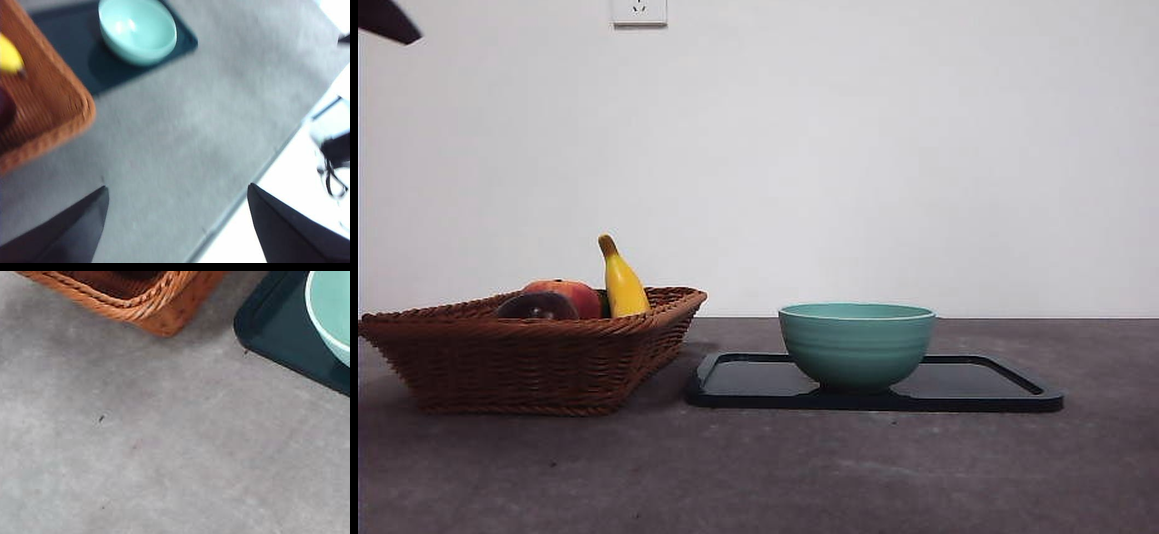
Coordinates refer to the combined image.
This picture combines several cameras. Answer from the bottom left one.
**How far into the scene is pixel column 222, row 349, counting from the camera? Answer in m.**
Roughly 0.44m.

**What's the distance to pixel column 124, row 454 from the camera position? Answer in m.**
Close to 0.42m.

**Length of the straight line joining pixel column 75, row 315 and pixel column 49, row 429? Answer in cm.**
I get 12cm.

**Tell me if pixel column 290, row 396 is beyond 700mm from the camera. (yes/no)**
no

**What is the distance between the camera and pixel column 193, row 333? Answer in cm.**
About 46cm.

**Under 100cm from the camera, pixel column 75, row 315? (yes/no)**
yes

